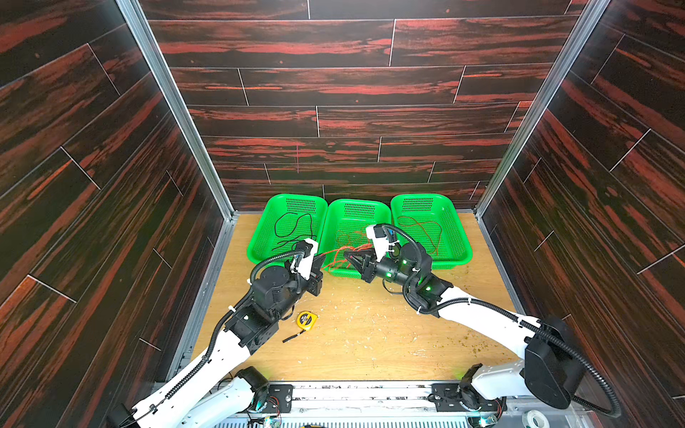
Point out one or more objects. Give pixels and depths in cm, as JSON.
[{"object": "dark red cable", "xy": [436, 251], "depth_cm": 106.6}, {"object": "black cable", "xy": [311, 234], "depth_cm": 113.4}, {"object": "yellow tape measure", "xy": [306, 320], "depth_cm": 88.5}]
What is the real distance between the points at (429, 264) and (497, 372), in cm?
28.0
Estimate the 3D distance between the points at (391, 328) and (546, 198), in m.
0.660
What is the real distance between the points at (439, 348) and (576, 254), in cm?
47.9
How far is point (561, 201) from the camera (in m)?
0.787
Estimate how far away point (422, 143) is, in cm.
97.0
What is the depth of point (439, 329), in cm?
88.4
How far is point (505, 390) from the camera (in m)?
0.561
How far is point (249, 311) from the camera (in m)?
0.544
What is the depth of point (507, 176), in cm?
106.5
